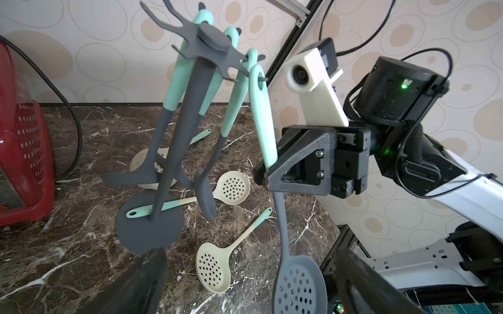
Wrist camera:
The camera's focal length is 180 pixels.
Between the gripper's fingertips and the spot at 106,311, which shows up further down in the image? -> The spot at 106,311.
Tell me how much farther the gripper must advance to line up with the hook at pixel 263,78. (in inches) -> 3.7
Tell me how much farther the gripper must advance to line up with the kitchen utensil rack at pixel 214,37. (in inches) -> 4.7
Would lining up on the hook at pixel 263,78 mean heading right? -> Yes.
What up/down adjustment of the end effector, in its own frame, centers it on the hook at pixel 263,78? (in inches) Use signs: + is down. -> -3.0
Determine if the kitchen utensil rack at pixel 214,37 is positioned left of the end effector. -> Yes.
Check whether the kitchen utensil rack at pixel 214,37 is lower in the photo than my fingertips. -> No.
